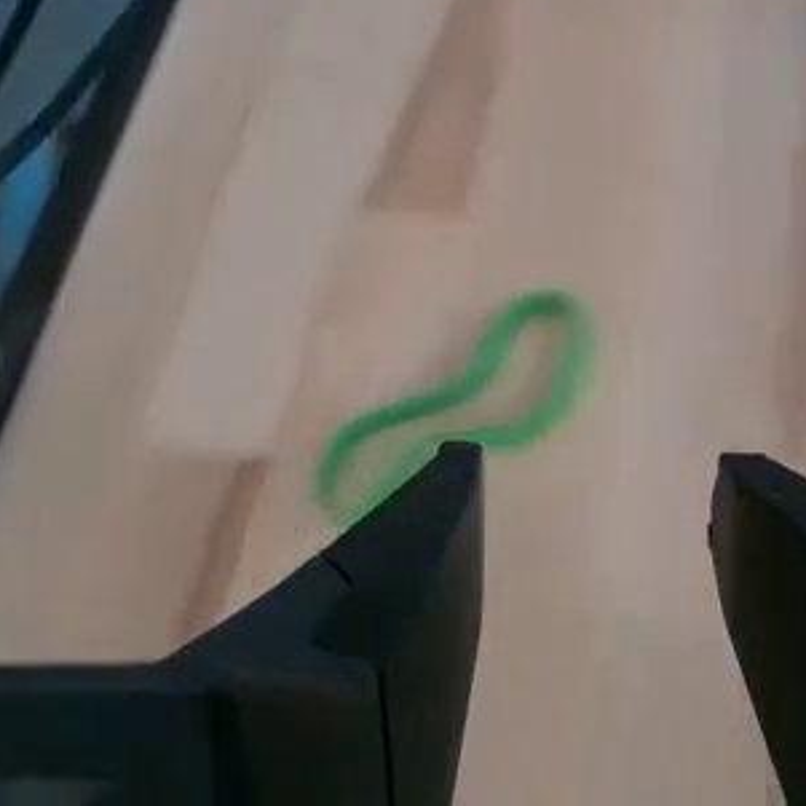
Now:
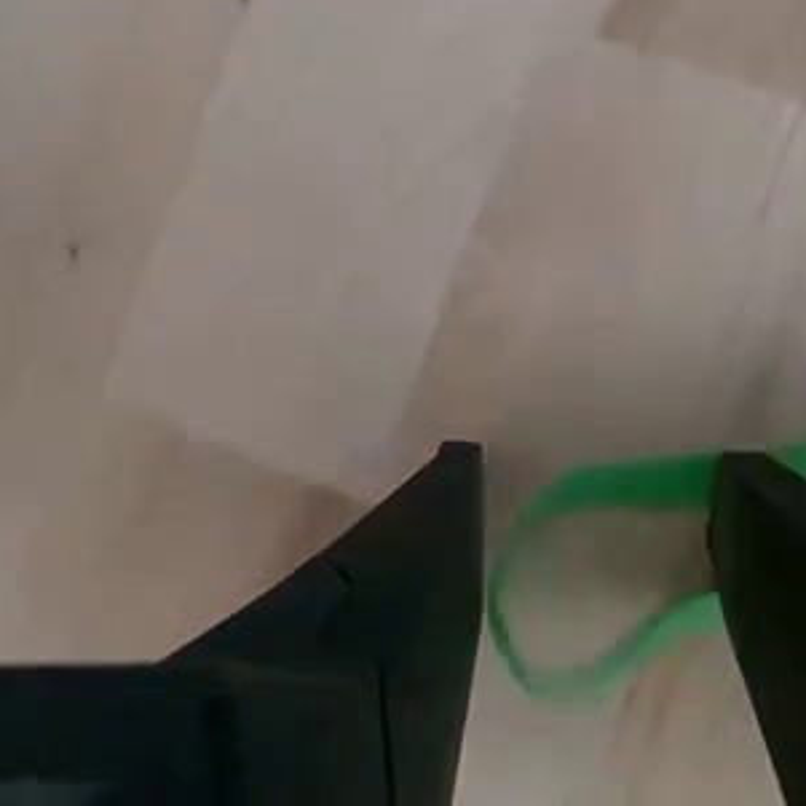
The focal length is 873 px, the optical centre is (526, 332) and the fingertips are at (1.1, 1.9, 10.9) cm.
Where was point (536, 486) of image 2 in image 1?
[342, 424]
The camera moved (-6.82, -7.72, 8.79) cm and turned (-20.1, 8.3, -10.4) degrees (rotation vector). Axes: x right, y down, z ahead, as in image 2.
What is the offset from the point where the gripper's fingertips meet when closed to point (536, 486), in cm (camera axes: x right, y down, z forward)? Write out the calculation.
Same point in image 1: (342, 424)
Lens distortion: small
Without the rotation = (342, 424) rotated by (20.1, -8.3, 10.4) degrees = (210, 61)
Parallax in y = 61 - 486 = -425 px
Pixels from centre = 61 - 332 = -271 px
Depth = (focal length · move down - pixels from centre · move ahead) / parallax = (873 · (-7.72) - (-271) · 8.79) / (-425) = (-6739.56 - (-2382.09)) / (-425) = -4357.47 / (-425) = 10.3 cm
Right of the camera = (x - centre x) · depth / focal length = (536 - 526) · 10.3 / 873 = 0.1 cm
Down from the camera = (y - centre y) · depth / focal length = (486 - 332) · 10.3 / 873 = 1.8 cm
From the fingertips = (right, down, depth) - fingertips = (0.1, 1.8, 10.3) - (1.1, 1.9, 10.9) = (-1.0, -0.1, -0.6) cm
Would closing now pinch that exact spot? yes
